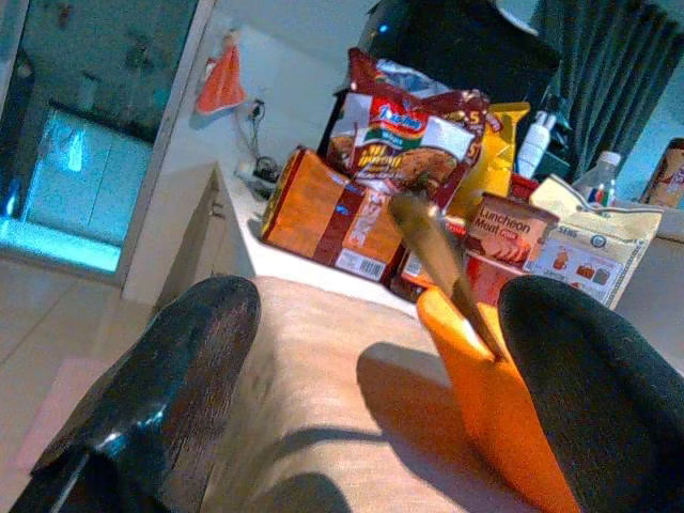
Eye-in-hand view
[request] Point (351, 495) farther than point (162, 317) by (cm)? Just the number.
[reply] 7.4
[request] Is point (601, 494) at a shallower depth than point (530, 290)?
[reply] yes
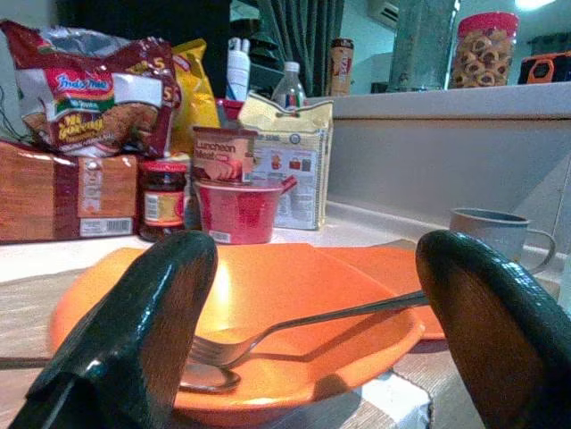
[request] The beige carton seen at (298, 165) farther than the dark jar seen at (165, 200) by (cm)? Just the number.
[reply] 11.0
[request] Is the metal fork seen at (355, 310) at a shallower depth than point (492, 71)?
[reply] yes
